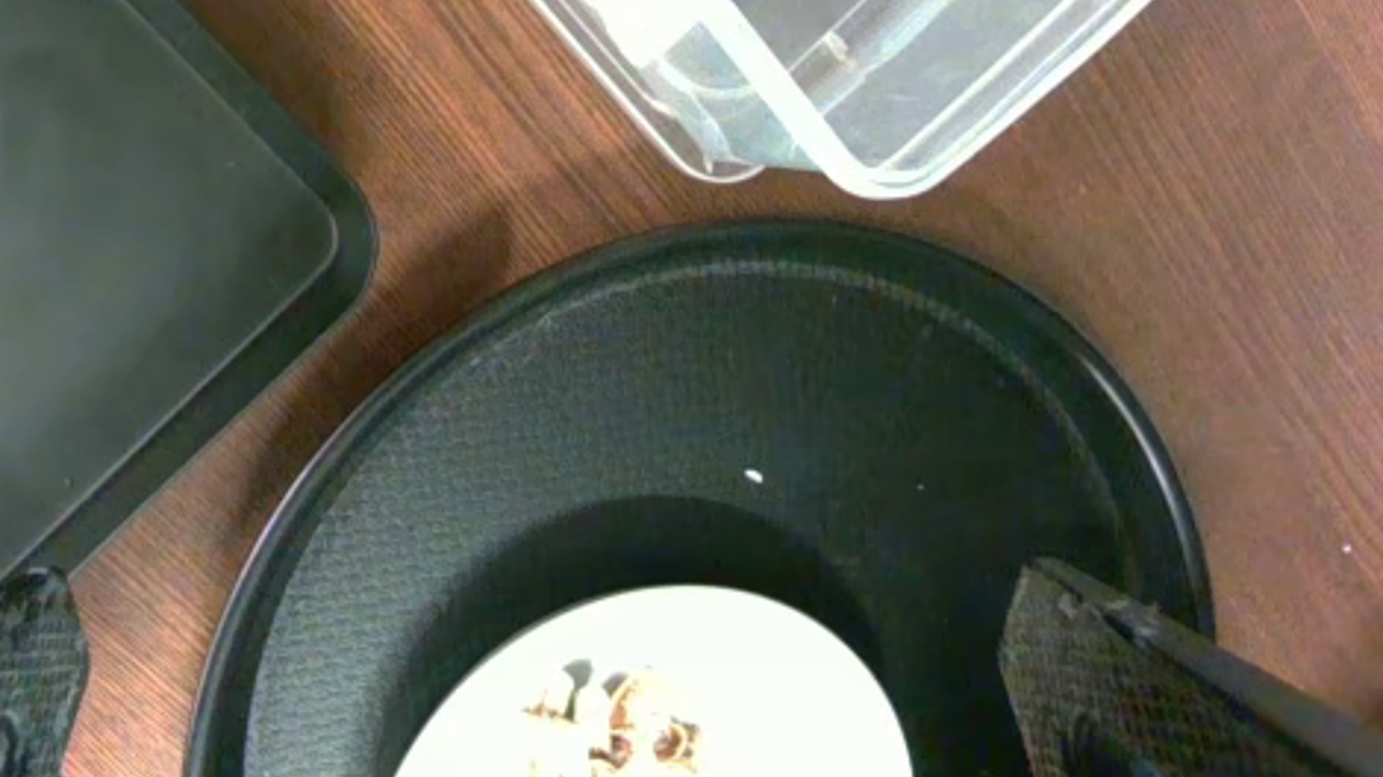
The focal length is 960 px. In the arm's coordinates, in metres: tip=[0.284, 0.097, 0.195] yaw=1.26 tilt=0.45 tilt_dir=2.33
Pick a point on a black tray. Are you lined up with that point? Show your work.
Black tray: pixel (775, 410)
Going straight down, the gripper lands at: (400, 353)
Error right in the image ~ 0.127 m
Error up in the image ~ -0.023 m
Image right, in the arm's axes = (cos(yaw), sin(yaw)) = (cos(1.26), sin(1.26)) = (0.306, 0.952)
Image up, in the arm's axes = (-sin(yaw), cos(yaw)) = (-0.952, 0.306)
Move = error right * image right + error up * image up = 0.127 * (0.306, 0.952) + (-0.023) * (-0.952, 0.306) = (0.061, 0.114) m
Goal = tip + move = (0.284, 0.097) + (0.061, 0.114) = (0.345, 0.211) m
Length of the move = sqrt(0.061**2 + 0.114**2) = 0.129 m
Lined up (within 0.02 m)? 0.129 >= 0.02, so no
